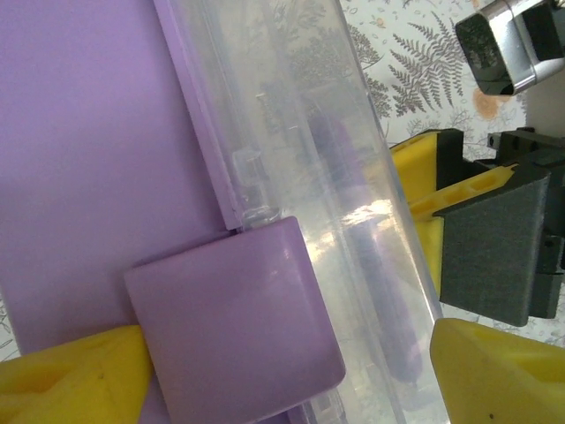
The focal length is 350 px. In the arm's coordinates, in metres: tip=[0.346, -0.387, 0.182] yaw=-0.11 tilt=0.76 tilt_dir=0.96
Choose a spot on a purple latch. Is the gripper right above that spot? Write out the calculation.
Purple latch: at (234, 328)
Where the gripper would land: (292, 338)
Gap right in the picture ≈ -0.017 m
Gap up in the picture ≈ 0.004 m
Picture right, in the arm's axes = (cos(yaw), sin(yaw)) = (cos(-0.11), sin(-0.11)) = (0.994, -0.110)
Picture up, in the arm's axes = (-sin(yaw), cos(yaw)) = (0.110, 0.994)
Move = gap right * picture right + gap up * picture up = -0.017 * (0.994, -0.110) + 0.004 * (0.110, 0.994) = (-0.016, 0.006) m
Goal = tip + move = (0.346, -0.387) + (-0.016, 0.006) = (0.330, -0.381) m
Distance to move = sqrt((-0.016)^2 + 0.006^2) = 0.017 m
Lined up (within 0.02 m)? 0.017 < 0.02, so yes
